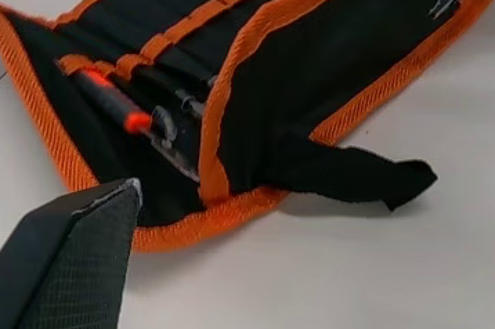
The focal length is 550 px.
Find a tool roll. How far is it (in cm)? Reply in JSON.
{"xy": [264, 38], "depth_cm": 16.7}
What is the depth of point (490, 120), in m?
0.192
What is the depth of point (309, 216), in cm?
17.6
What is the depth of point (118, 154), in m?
0.183
